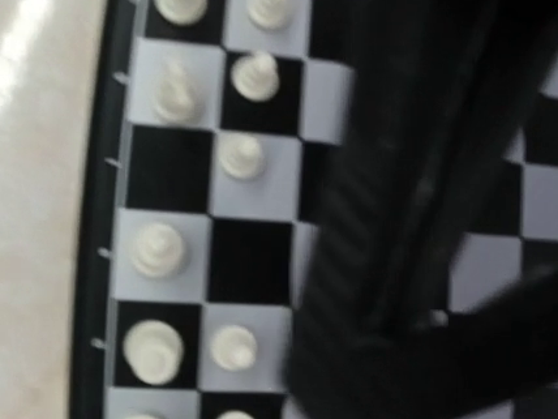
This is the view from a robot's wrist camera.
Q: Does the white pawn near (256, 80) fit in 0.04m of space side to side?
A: Yes.
